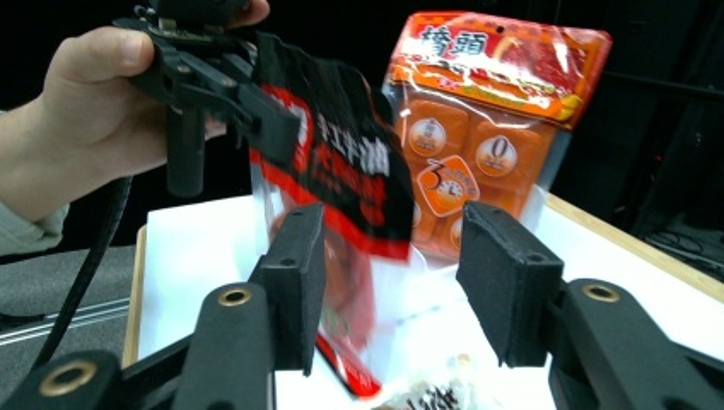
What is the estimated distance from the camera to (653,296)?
36.2 centimetres

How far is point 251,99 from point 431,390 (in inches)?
8.78

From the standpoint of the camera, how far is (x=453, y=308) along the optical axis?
33.9cm

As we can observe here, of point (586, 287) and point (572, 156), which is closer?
point (586, 287)

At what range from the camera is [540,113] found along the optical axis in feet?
1.107

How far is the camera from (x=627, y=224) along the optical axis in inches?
58.49

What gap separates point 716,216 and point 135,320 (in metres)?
2.323

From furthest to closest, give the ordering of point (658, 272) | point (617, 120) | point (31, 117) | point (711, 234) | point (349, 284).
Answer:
point (711, 234) > point (617, 120) > point (658, 272) > point (31, 117) > point (349, 284)

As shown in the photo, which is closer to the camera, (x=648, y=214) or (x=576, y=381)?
(x=576, y=381)

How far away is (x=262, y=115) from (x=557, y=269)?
144 mm

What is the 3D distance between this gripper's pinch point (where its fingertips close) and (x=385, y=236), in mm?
26

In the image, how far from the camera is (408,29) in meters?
0.379

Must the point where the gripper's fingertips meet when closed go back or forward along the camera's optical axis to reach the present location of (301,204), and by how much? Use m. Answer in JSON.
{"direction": "forward", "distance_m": 0.064}

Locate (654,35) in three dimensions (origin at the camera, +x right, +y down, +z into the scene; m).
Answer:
(0.987, -0.572, 1.239)

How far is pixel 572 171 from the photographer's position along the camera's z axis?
1576mm

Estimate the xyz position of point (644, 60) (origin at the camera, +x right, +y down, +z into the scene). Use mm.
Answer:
(986, -502, 1281)

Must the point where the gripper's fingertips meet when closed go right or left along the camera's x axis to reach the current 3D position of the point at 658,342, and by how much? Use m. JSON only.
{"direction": "right", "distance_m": 0.034}

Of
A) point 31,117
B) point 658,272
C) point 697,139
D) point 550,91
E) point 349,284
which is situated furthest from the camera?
point 697,139

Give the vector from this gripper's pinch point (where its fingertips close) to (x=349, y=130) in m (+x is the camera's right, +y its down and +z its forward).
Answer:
(-0.013, -0.034, 0.024)

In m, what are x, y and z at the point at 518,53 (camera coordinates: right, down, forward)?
(0.146, -0.140, 0.343)

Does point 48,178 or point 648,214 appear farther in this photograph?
point 648,214

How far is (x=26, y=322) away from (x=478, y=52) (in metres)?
1.506

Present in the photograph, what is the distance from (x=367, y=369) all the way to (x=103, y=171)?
22.5 cm

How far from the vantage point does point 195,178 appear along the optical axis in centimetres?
26.3

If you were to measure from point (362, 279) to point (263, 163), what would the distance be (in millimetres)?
86

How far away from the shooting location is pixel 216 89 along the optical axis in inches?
7.16

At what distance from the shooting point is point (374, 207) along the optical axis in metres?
0.136
